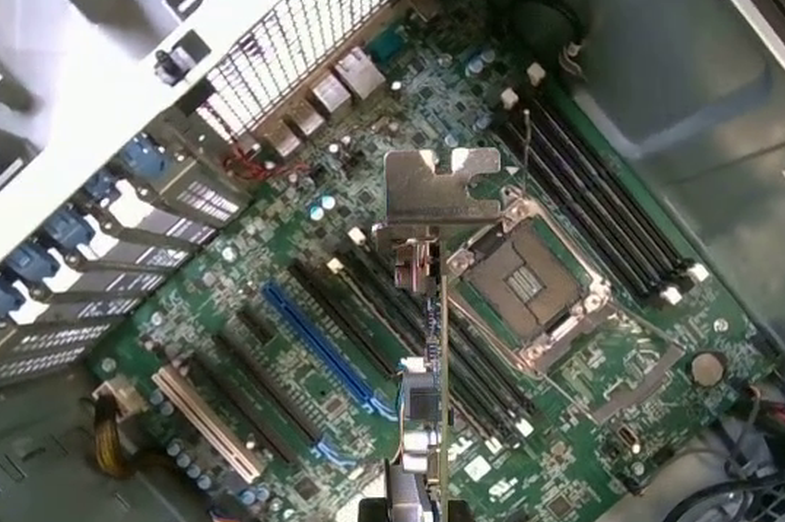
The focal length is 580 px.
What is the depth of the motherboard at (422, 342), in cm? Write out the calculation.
True size ~ 30.5 cm
Opposite edges: (244, 506), (621, 160)
Size in pixels = sqrt((621 - 244)**2 + (506 - 160)**2) = 512 px
Distance = focal length * true size / size in pixels = 580 * 30.5 / 512 = 34.6 cm
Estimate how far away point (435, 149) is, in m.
0.336
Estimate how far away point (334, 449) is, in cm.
34.7
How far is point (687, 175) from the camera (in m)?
0.298
